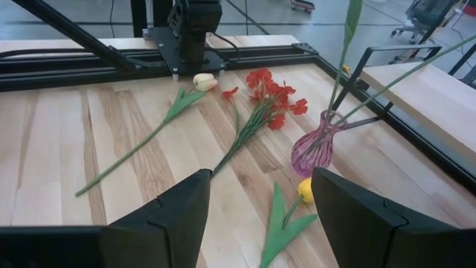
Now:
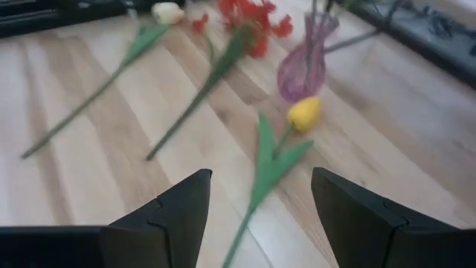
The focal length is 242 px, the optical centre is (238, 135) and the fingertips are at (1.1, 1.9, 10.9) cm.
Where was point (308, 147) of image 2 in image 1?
[313, 219]
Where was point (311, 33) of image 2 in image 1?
[324, 127]
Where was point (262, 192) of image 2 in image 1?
[271, 255]
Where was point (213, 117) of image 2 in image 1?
[234, 180]
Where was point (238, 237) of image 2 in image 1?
out of view
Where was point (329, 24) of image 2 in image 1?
[341, 125]
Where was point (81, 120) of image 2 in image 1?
[126, 167]
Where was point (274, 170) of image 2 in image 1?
[282, 235]
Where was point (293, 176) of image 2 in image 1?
[298, 244]
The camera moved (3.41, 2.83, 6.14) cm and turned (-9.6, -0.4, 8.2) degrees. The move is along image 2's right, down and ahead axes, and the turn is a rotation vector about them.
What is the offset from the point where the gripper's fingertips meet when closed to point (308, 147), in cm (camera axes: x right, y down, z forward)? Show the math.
In image 1: (313, 219)
Lens distortion: small
Corrected for the turn = (313, 219) rotated by (9.6, 0.4, -8.2) degrees = (320, 165)
Disparity in y = 165 − 147 = 18 px
Pixels from centre = 165 − 135 = 30 px
Depth = (focal length × move down − pixels from centre × move ahead) ÷ disparity = (242 × 2.83 − 30 × 6.14) ÷ 18 = (684.86 − 184.2) ÷ 18 = 500.66 ÷ 18 = 27.8 cm
Right of the camera = (x − centre x) × depth ÷ focal length = (308 − 238) × 27.8 ÷ 242 = 8.0 cm
Down from the camera = (y − centre y) × depth ÷ focal length = (147 − 135) × 27.8 ÷ 242 = 1.4 cm
Offset = (right, down, depth) − fingertips = (8.0, 1.4, 27.8) − (1.1, 1.9, 10.9) = (6.9, -0.5, 16.9) cm
Between the fingers? no
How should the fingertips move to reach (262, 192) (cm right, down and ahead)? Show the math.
In image 1: (271, 255)
Lens distortion: small
Corrected for the turn = (271, 255) rotated by (9.6, 0.4, -8.2) degrees = (284, 203)
Disparity in x = 284 − 262 = 22 px
Pixels from centre = 284 − 238 = 46 px
Depth = (focal length × move right − pixels from centre × move ahead) ÷ disparity = (242 × 3.41 − 46 × 6.14) ÷ 22 = (825.22 − 282.44) ÷ 22 = 542.78 ÷ 22 = 24.7 cm
Right of the camera = (x − centre x) × depth ÷ focal length = (262 − 238) × 24.7 ÷ 242 = 2.4 cm
Down from the camera = (y − centre y) × depth ÷ focal length = (192 − 135) × 24.7 ÷ 242 = 5.8 cm
Offset = (right, down, depth) − fingertips = (2.4, 5.8, 24.7) − (1.1, 1.9, 10.9) = (1.3, 3.9, 13.8) cm
Between the fingers? no
